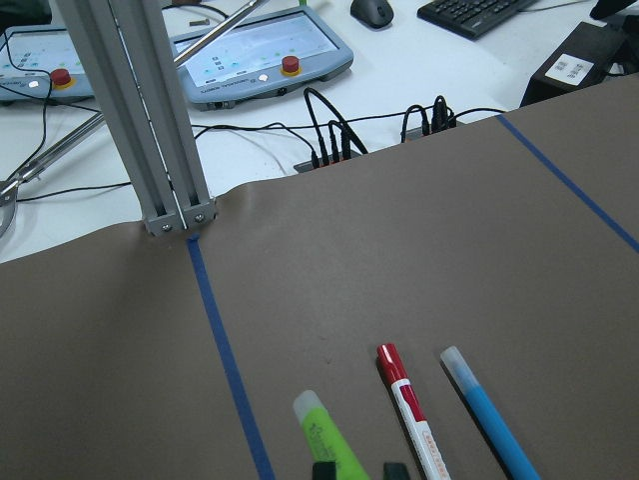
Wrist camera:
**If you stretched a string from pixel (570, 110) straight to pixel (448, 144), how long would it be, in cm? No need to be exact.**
That's roughly 21 cm.

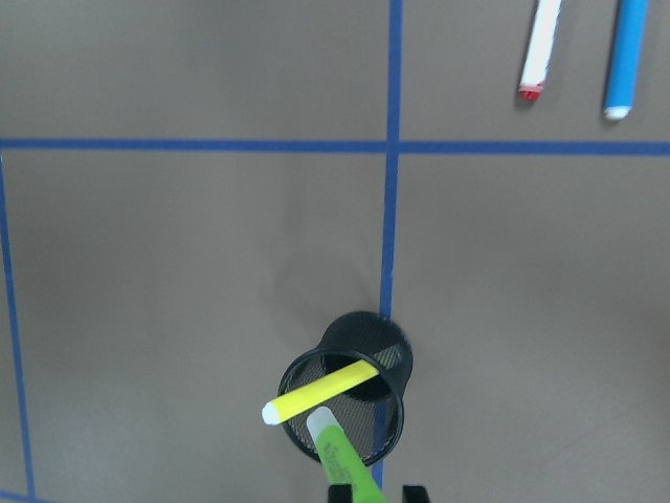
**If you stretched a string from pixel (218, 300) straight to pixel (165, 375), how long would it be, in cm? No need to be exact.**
That's roughly 10 cm.

